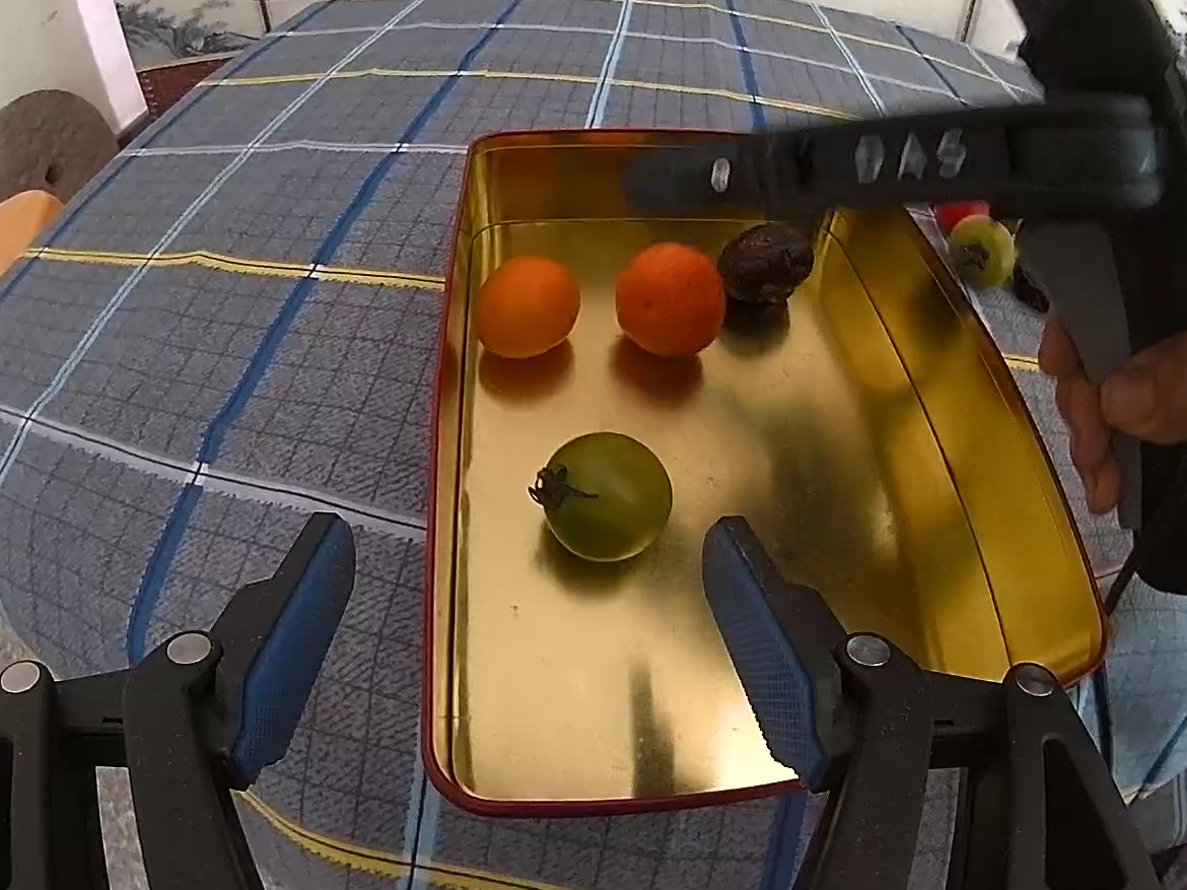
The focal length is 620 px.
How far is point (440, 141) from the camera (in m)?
0.336
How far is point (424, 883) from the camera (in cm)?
12.7
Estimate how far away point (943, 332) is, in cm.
19.1
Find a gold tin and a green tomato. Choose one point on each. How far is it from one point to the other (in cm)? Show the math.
Gold tin: pixel (1020, 440), depth ≈ 14.6 cm
Green tomato: pixel (607, 497), depth ≈ 15.6 cm
Difference in the image plane ≈ 13.2 cm
Depth difference = 15.6 - 14.6 = 1.0 cm
Distance = √(difference in the image plane² + depth difference²) = √(13.2² + 1.0²) = 13.2 cm
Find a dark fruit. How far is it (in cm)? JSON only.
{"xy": [767, 265], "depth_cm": 22.6}
